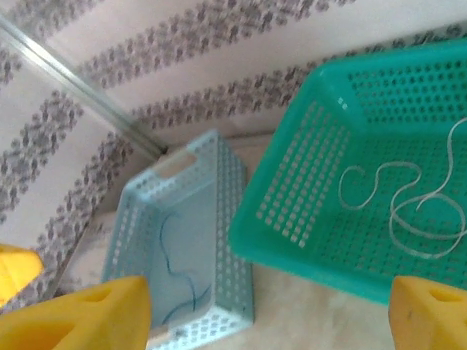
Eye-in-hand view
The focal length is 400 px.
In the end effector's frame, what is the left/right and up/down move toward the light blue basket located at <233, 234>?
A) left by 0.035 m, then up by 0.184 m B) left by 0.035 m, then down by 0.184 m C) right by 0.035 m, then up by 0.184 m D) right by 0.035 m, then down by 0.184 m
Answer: B
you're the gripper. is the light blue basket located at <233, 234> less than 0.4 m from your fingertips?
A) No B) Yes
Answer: B
